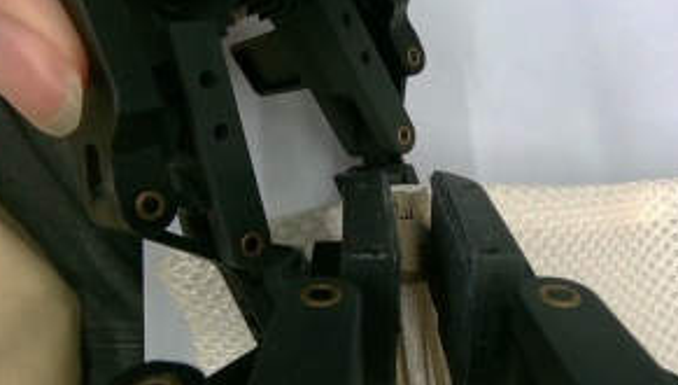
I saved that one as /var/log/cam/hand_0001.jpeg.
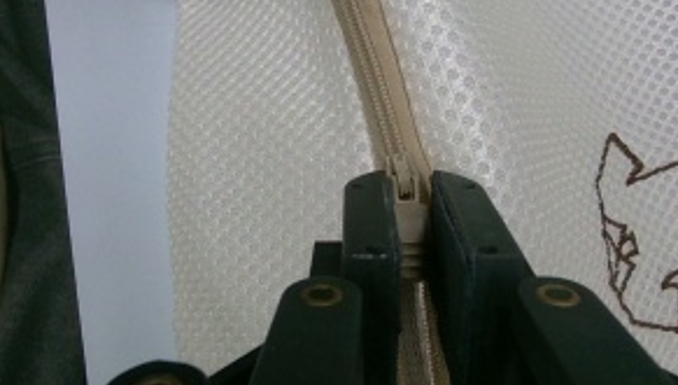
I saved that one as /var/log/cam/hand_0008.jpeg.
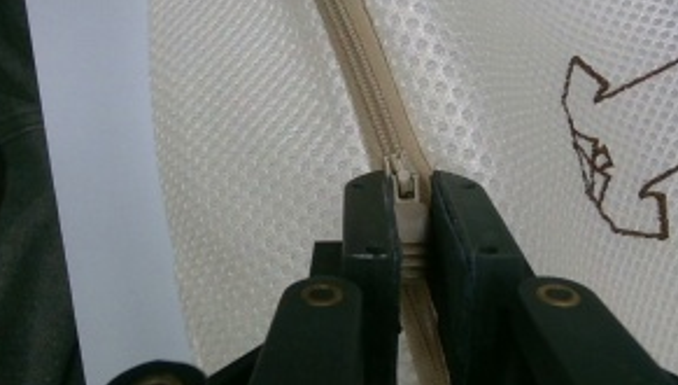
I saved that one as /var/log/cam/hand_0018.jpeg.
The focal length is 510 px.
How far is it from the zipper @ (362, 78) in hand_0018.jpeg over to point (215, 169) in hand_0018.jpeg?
1.6 inches.

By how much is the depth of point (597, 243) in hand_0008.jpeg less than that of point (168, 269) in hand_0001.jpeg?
0.9 inches.

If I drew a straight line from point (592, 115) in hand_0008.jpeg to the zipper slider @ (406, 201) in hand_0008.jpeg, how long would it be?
3.7 inches.

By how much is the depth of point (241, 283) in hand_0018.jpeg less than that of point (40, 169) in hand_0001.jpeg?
5.7 inches.

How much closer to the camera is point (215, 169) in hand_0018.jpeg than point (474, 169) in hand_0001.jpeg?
2.2 inches.

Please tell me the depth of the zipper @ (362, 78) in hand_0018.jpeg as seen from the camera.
4.1 inches.

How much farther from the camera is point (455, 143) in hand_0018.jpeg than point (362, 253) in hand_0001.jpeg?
1.0 inches.

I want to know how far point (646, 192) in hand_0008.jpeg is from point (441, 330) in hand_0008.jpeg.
4.3 inches.

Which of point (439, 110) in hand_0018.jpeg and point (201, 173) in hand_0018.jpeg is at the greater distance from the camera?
Point (201, 173) in hand_0018.jpeg.

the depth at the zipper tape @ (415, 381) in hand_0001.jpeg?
3.9 inches.

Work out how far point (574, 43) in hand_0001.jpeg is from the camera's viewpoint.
7.2 inches.

